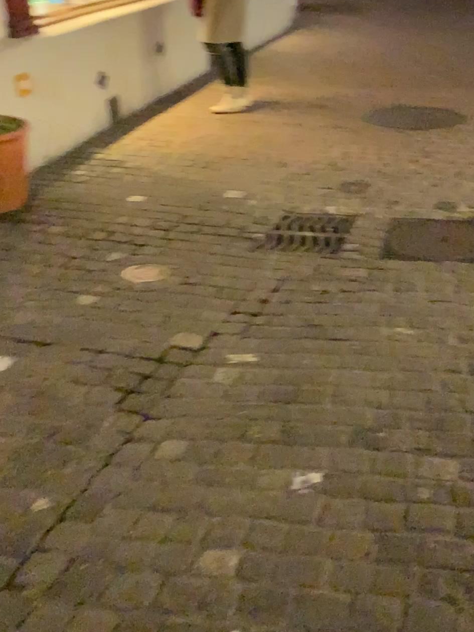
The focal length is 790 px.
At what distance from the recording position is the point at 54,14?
467cm

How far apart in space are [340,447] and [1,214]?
8.02 ft

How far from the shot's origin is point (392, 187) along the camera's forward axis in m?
4.15

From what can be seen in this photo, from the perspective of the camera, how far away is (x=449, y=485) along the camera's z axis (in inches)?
76.0

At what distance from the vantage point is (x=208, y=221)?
3.78m

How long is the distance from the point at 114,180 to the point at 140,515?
275 centimetres

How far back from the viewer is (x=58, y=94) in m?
4.57

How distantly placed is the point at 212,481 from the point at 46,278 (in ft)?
4.94

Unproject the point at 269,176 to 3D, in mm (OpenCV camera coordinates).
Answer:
(176, -770, 4345)

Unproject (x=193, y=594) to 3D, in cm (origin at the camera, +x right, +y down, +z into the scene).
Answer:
(-9, 58, 169)

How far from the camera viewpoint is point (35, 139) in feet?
14.4

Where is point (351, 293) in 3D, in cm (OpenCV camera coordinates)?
(44, -9, 301)

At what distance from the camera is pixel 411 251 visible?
3.35m

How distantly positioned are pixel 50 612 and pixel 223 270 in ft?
5.92

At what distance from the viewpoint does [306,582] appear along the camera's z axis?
1.68 m

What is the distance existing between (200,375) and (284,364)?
268 mm

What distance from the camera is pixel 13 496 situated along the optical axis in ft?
6.63
